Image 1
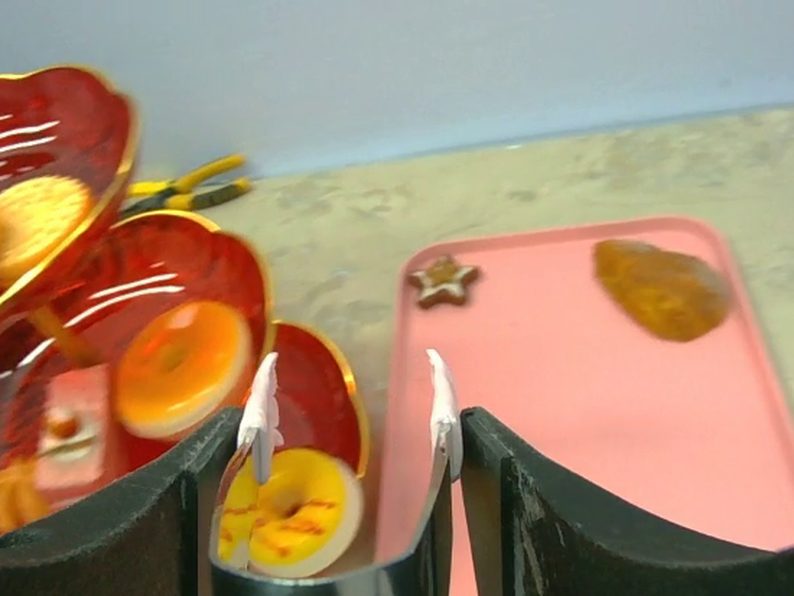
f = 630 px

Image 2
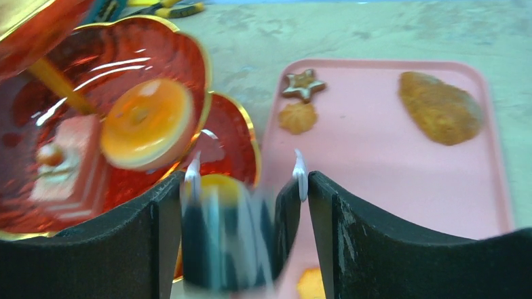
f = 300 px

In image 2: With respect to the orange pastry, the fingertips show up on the left side of the frame.
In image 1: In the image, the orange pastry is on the left.
